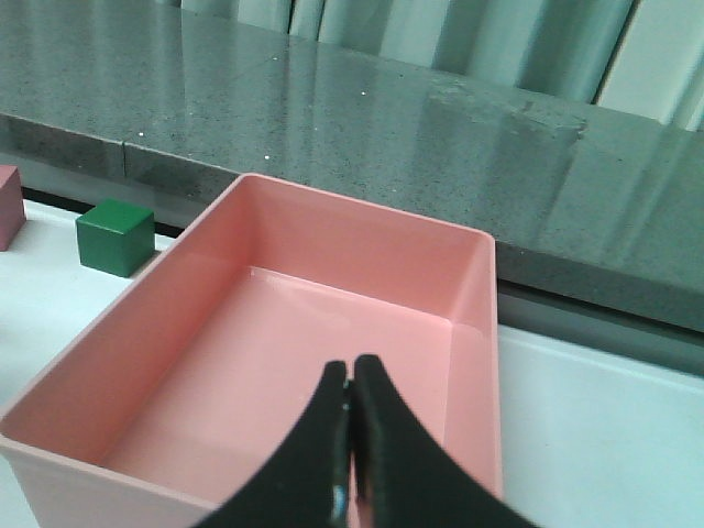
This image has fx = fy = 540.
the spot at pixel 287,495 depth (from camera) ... 67 mm
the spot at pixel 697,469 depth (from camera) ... 439 mm
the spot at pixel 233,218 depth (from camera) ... 486 mm
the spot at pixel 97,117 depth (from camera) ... 564 mm
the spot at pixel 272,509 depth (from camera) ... 64 mm
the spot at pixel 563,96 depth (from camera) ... 1056 mm
